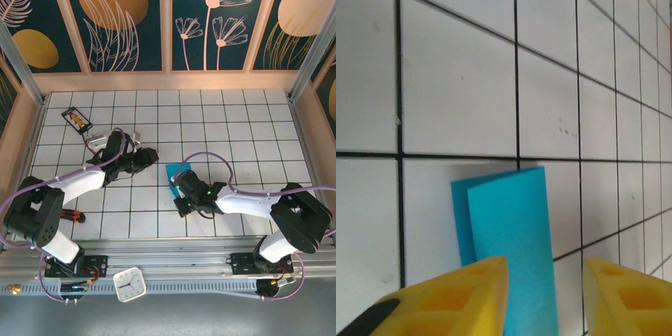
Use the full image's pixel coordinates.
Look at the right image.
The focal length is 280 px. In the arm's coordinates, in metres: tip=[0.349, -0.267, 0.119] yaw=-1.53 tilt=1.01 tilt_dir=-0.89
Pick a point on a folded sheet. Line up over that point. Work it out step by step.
Folded sheet: at (506, 231)
Where the gripper would land: (397, 235)
Gap right in the picture ≈ 0.076 m
Gap up in the picture ≈ -0.006 m
Picture right, in the arm's axes = (cos(yaw), sin(yaw)) = (cos(-1.53), sin(-1.53)) = (0.041, -0.999)
Picture up, in the arm's axes = (-sin(yaw), cos(yaw)) = (0.999, 0.041)
Move = gap right × picture right + gap up × picture up = 0.076 × (0.041, -0.999) + (-0.006) × (0.999, 0.041) = (-0.003, -0.076) m
Goal = tip + move = (0.349, -0.267) + (-0.003, -0.076) = (0.346, -0.343) m
Distance to move = √((-0.003)² + (-0.076)²) = 0.076 m
Lined up already (within 0.02 m)? 0.076 ≥ 0.02, so no
